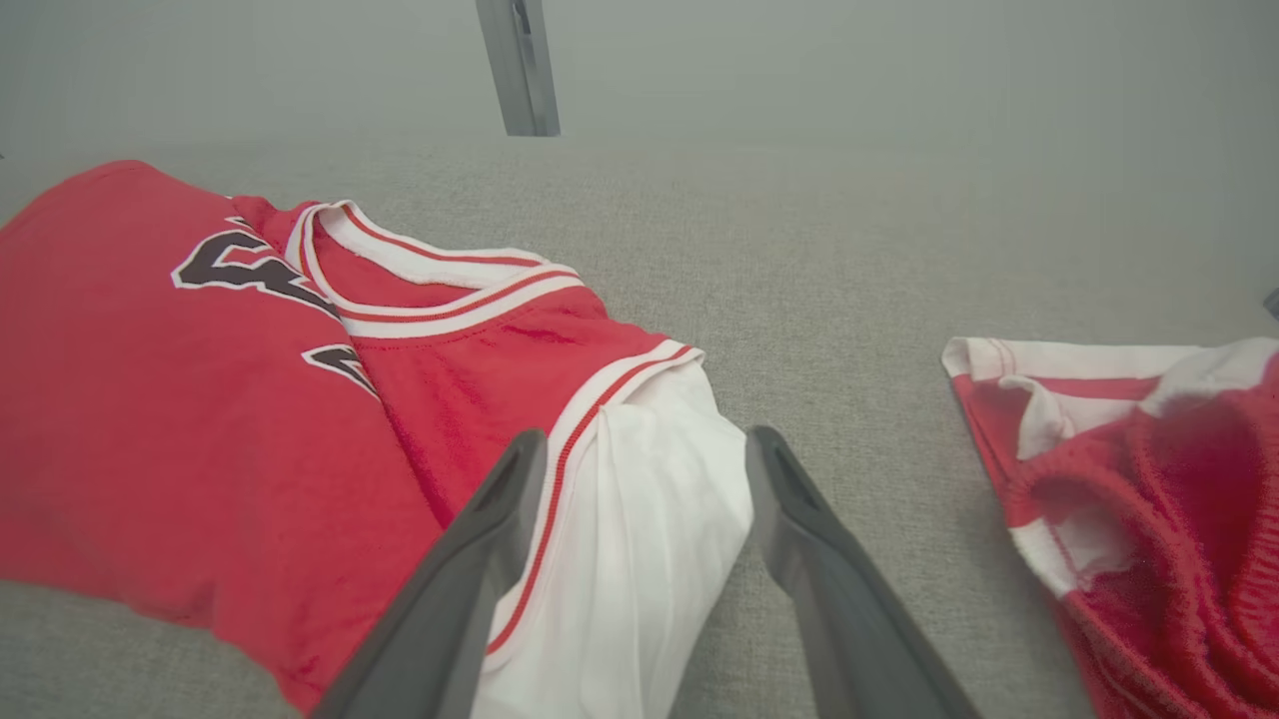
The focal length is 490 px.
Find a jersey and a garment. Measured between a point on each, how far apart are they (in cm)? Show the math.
Jersey: at (211, 495), depth ≈ 13.5 cm
Garment: at (500, 356), depth ≈ 18.8 cm
Gap across the image ≈ 8.0 cm
Depth gap = 18.8 - 13.5 = 5.3 cm
Total distance = sqrt(gap across the image^2 + depth gap^2) = sqrt(8.0^2 + 5.3^2) = 9.6 cm
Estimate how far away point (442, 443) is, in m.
0.163
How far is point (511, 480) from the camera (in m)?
0.089
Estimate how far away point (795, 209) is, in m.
0.271
